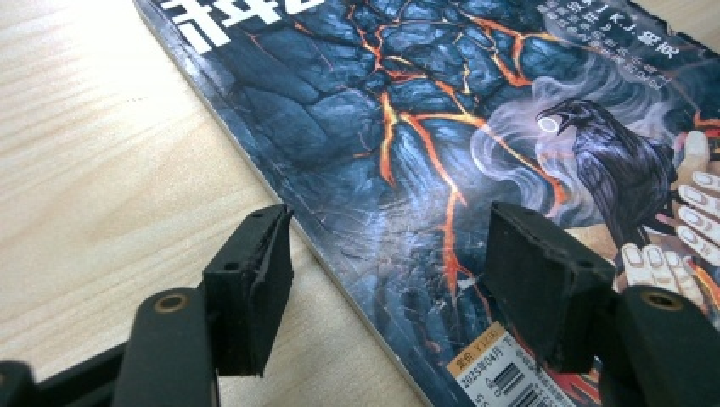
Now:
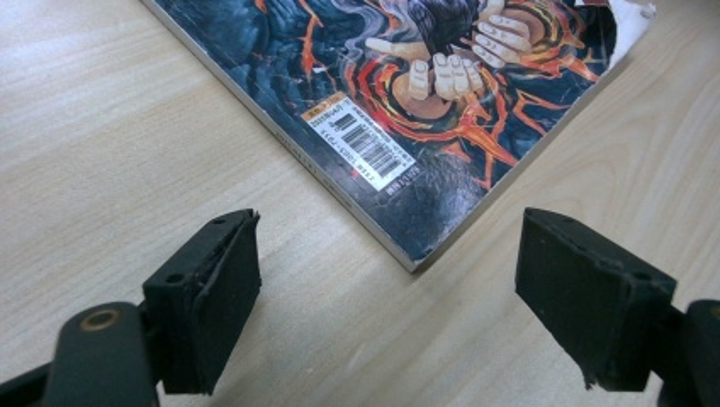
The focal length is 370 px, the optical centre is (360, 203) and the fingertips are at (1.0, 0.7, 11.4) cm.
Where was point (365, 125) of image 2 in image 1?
[538, 386]
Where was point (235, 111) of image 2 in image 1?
[356, 336]
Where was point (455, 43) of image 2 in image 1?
[651, 223]
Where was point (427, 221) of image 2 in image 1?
out of view
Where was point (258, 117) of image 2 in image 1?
[393, 361]
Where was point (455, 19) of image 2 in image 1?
[645, 181]
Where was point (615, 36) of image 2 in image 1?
out of view
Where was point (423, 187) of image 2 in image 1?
out of view
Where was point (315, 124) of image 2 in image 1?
[466, 383]
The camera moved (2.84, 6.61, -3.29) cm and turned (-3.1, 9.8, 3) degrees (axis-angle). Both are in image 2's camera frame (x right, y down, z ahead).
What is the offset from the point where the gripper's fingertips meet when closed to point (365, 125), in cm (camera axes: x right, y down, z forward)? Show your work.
Match in image 1: (538, 386)
Lens distortion: small
Corrected for the turn = (538, 386) rotated by (3.1, -9.8, -3) degrees = (470, 344)
Parallax in y = 344 - 125 = 219 px
Pixels from centre = 344 - 203 = 141 px
Depth = (focal length * move down - pixels from centre * move ahead) / parallax = (370 * 6.61 - 141 * (-3.29)) / 219 = (2445.7 - (-463.89)) / 219 = 2909.59 / 219 = 13.3 cm
Right of the camera = (x - centre x) * depth / focal length = (365 - 360) * 13.3 / 370 = 0.2 cm
Down from the camera = (y - centre y) * depth / focal length = (125 - 203) * 13.3 / 370 = -2.8 cm
From the fingertips = (right, down, depth) - fingertips = (0.2, -2.8, 13.3) - (1.0, 0.7, 11.4) = (-0.8, -3.5, 1.9) cm
Between the fingers? no
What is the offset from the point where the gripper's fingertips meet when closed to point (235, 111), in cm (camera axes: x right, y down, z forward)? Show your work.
Match in image 1: (356, 336)
Lens distortion: small
Corrected for the turn = (356, 336) rotated by (3.1, -9.8, -3) degrees = (299, 317)
Parallax in y = 317 - 111 = 206 px
Pixels from centre = 317 - 203 = 114 px
Depth = (focal length * move down - pixels from centre * move ahead) / parallax = (370 * 6.61 - 114 * (-3.29)) / 206 = (2445.7 - (-375.06)) / 206 = 2820.76 / 206 = 13.7 cm
Right of the camera = (x - centre x) * depth / focal length = (235 - 360) * 13.7 / 370 = -4.6 cm
Down from the camera = (y - centre y) * depth / focal length = (111 - 203) * 13.7 / 370 = -3.4 cm
From the fingertips = (right, down, depth) - fingertips = (-4.6, -3.4, 13.7) - (1.0, 0.7, 11.4) = (-5.6, -4.1, 2.3) cm
Between the fingers? no
